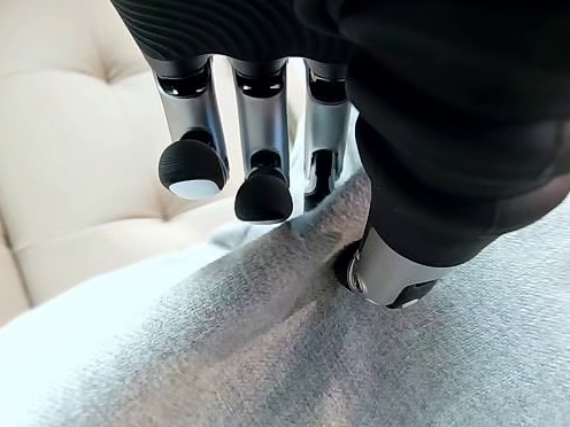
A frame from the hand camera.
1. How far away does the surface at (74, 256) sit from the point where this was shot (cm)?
About 39.6 centimetres.
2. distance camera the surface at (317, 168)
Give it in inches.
The surface at (317, 168) sits about 5.3 inches away.
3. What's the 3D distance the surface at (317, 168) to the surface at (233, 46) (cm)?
It's about 5.3 centimetres.
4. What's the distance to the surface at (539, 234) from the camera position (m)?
The camera is 0.119 metres from the surface at (539, 234).
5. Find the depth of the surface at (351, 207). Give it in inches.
Maybe 4.2 inches.
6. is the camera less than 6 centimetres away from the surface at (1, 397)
no
